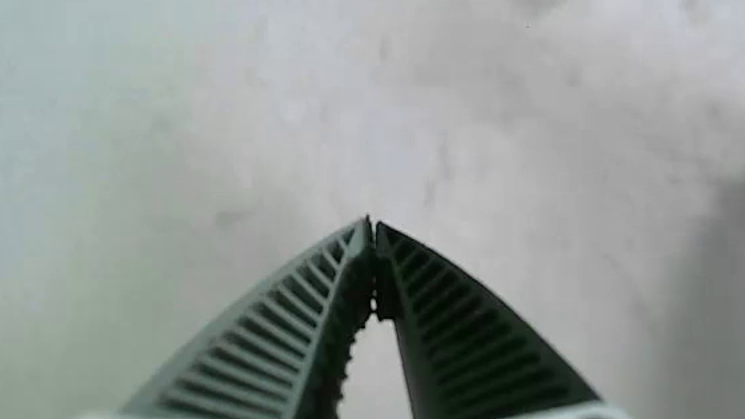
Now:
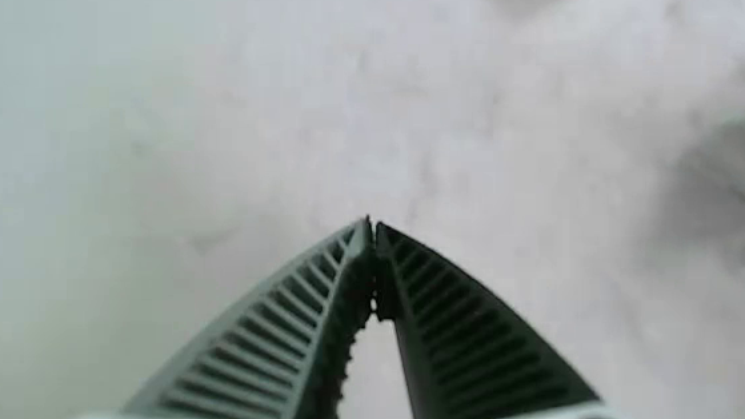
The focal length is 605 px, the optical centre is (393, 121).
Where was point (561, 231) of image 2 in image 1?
[577, 224]
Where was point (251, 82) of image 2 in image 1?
[266, 69]
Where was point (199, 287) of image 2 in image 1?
[213, 273]
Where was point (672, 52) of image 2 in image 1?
[690, 47]
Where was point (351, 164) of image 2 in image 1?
[366, 154]
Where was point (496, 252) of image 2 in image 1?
[511, 244]
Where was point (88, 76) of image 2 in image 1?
[102, 61]
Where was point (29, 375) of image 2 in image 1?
[43, 358]
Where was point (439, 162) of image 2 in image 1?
[454, 153]
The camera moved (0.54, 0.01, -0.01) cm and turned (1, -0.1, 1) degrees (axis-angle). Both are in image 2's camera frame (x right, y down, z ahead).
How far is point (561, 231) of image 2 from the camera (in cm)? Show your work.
In image 1: (577, 224)
Lens distortion: small
Corrected for the turn = (577, 224) rotated by (-1, 0.1, -1) degrees = (581, 232)
Disparity in x = 581 - 561 = 20 px
Pixels from centre = 581 - 393 = 188 px
Depth = (focal length · move right - pixels from centre · move ahead) / disparity = (605 · 0.54 - 188 · (-0.01)) / 20 = (326.7 - (-1.88)) / 20 = 328.58 / 20 = 16.4 cm
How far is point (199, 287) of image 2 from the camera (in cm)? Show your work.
In image 1: (213, 273)
Lens distortion: small
Corrected for the turn = (213, 273) rotated by (-1, 0.1, -1) degrees = (216, 287)
Disparity in x = 216 - 199 = 17 px
Pixels from centre = 216 - 393 = -177 px
Depth = (focal length · move right - pixels from centre · move ahead) / disparity = (605 · 0.54 - (-177) · (-0.01)) / 17 = (326.7 - 1.77) / 17 = 324.93 / 17 = 19.1 cm
